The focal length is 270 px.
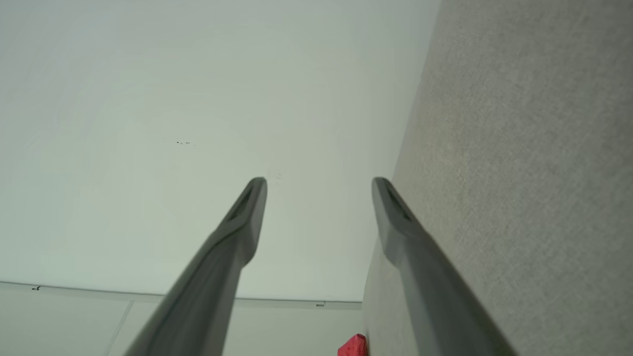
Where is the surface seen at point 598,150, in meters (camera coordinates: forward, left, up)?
(0.127, -0.142, 0.014)

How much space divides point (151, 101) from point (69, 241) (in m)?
0.78

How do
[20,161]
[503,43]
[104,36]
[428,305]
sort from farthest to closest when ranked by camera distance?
1. [20,161]
2. [104,36]
3. [503,43]
4. [428,305]

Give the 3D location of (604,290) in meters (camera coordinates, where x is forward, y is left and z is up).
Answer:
(0.123, -0.141, -0.056)

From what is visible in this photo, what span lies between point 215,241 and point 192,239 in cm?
96.0

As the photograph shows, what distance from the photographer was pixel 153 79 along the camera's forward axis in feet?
1.94

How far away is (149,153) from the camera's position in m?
0.72

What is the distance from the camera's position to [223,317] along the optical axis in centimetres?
6.8

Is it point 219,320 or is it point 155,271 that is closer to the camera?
point 219,320

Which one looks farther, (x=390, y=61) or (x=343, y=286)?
(x=343, y=286)

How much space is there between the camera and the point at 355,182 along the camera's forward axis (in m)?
0.74

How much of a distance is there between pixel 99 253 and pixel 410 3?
1.30 m

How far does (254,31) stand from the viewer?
523 mm

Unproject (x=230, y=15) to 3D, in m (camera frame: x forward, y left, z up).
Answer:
(0.508, 0.170, 0.323)

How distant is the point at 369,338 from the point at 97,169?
2.824ft

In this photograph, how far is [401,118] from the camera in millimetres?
622

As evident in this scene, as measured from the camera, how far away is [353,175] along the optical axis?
730mm

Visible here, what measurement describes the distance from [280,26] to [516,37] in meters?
0.45

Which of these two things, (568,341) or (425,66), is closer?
(568,341)

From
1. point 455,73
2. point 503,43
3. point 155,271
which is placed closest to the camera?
point 503,43

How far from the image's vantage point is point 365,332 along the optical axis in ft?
2.09

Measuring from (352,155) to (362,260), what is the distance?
0.45m

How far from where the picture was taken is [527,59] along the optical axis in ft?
0.56
